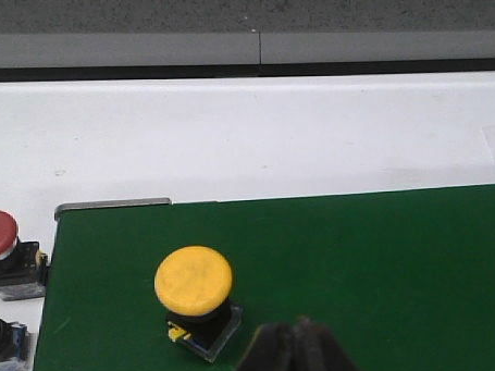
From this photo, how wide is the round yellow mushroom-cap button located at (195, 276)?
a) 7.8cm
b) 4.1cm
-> b
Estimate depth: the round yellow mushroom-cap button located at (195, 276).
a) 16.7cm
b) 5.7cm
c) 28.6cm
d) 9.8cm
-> c
